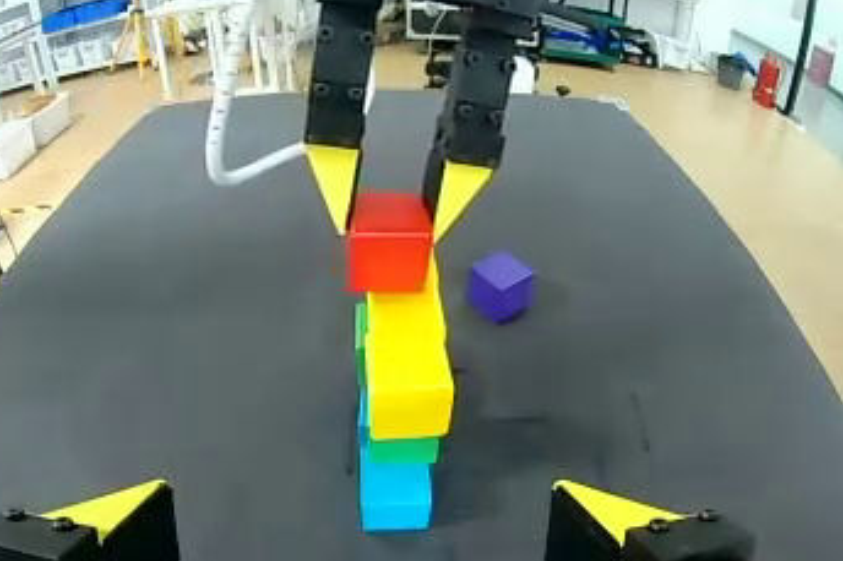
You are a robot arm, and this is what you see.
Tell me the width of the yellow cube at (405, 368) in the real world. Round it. 3cm.
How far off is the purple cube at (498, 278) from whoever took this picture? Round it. 32cm.
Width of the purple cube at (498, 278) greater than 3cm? Yes.
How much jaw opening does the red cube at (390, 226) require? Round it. 3cm.
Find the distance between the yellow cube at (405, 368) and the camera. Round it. 19cm.
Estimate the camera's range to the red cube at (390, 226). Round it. 20cm.
